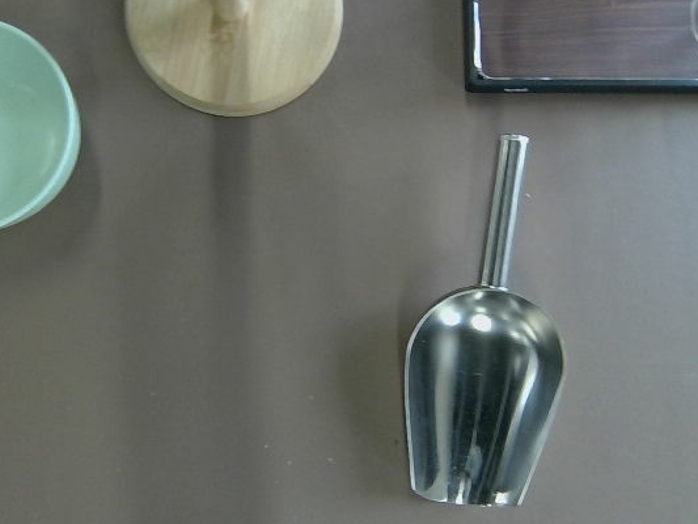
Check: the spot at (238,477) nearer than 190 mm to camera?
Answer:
No
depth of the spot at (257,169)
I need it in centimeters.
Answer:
About 41.4 cm
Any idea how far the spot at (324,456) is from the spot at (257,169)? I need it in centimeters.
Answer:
About 19.9 cm
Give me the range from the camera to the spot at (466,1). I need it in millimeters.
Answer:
About 420 mm
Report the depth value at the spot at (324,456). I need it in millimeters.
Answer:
About 406 mm
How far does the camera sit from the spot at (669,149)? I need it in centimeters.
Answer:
About 42.8 cm
